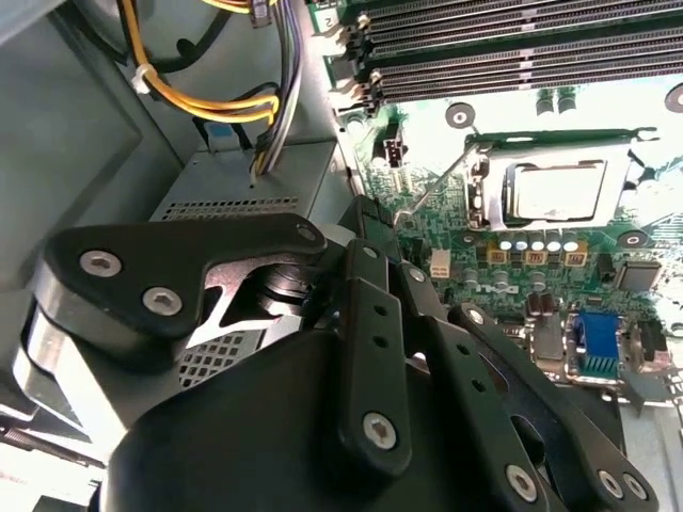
Quick check: how far is the surface at 653,234 from the cpu at 554,191? Answer: Looks like 59 millimeters.
how far apart the surface at 447,394 and the surface at 408,110 Answer: The distance is about 127 millimeters.
depth of the surface at 511,310 relative to the surface at 408,110, how much more Answer: 95 millimeters, approximately.
Need to know how much deeper the surface at 593,307 is than the surface at 96,218. Answer: Roughly 53 millimeters farther from the camera.
Can you see whether the surface at 489,409 or the cpu at 554,191 is farther from the camera? Answer: The cpu at 554,191 is further away.
